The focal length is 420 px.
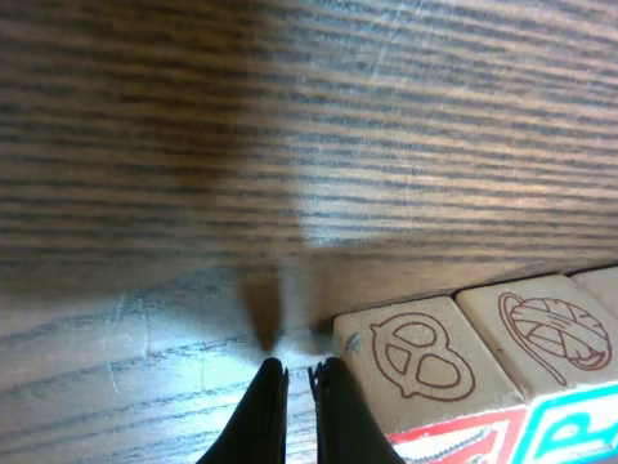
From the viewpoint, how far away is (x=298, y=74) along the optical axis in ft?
0.219

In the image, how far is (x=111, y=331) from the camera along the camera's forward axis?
0.086 m

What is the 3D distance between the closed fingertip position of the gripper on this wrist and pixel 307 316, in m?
0.015

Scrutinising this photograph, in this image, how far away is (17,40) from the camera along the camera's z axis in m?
0.056

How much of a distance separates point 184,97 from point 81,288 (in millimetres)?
42

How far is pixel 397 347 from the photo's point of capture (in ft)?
0.287

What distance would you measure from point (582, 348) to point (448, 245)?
33mm

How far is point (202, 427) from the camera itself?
0.109 meters

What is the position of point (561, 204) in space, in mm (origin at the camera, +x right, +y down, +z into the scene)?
(56, -6, 93)

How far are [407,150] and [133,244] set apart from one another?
2.11 inches

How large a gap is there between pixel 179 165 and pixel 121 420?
70 mm

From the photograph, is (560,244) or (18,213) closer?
(18,213)

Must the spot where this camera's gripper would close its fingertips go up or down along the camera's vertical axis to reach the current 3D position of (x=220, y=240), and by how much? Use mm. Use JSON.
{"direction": "up", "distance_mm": 32}

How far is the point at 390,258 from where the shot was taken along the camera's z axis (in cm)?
9.1

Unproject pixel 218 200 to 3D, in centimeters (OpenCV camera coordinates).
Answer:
(-1.6, -0.6, 7.5)

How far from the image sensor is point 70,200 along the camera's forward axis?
2.74 inches

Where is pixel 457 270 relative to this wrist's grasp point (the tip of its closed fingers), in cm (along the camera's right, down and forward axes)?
(3.7, -2.5, 0.2)

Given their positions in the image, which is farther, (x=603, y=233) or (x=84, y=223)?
(x=603, y=233)

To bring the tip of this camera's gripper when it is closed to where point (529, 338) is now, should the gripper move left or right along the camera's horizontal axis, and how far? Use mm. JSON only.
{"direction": "right", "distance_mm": 49}

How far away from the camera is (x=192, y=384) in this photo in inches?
3.92

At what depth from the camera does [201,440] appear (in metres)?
0.112

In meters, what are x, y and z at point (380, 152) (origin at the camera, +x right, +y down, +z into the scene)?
(0.013, -0.015, 0.077)

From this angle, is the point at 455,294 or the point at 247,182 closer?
the point at 247,182

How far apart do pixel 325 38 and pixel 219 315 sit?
5.8cm

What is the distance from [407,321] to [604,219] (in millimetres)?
53
